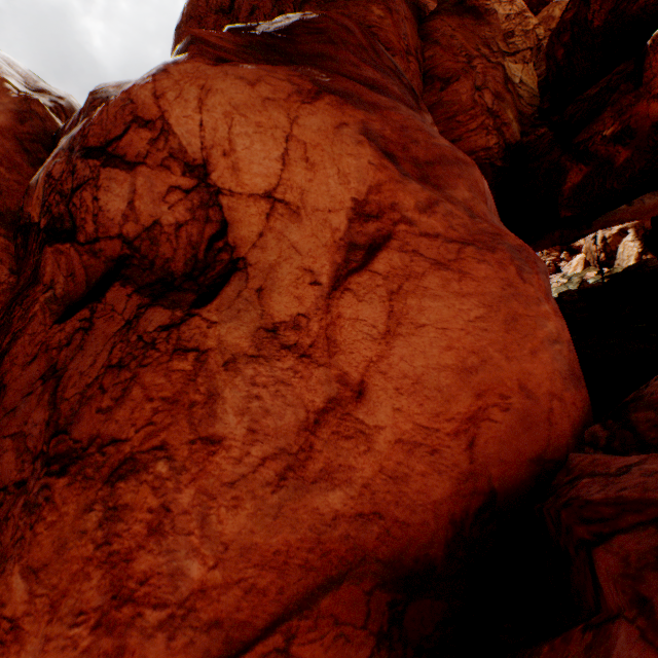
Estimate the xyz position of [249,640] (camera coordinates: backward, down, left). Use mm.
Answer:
(-4734, 4475, 1147)

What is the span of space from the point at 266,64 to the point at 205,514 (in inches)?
448

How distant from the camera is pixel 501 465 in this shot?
260 inches

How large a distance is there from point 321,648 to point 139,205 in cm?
919

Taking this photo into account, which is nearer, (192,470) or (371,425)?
(192,470)

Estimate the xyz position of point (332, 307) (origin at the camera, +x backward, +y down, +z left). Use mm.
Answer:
(-6531, -418, -71)

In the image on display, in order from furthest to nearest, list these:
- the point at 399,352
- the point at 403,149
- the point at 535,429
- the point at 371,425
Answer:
the point at 403,149
the point at 535,429
the point at 399,352
the point at 371,425

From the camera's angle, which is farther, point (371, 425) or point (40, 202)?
point (40, 202)

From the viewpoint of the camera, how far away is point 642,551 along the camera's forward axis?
365cm

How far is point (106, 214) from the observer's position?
774cm

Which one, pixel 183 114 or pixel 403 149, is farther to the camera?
pixel 403 149

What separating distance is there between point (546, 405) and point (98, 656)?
8787 mm

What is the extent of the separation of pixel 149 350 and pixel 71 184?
205 inches

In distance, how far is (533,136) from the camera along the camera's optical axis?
1778 centimetres

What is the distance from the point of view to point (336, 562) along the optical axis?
555 centimetres

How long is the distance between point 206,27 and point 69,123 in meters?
21.1

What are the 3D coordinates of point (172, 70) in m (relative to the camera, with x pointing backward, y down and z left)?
(-8.12, -6.39, 3.87)

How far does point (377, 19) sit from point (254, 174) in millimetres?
16014

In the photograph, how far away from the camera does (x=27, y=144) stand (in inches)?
418

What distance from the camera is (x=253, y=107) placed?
7.63 m

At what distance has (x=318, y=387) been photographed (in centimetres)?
602

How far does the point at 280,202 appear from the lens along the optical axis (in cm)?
739

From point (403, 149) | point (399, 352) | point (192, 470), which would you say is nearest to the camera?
point (192, 470)
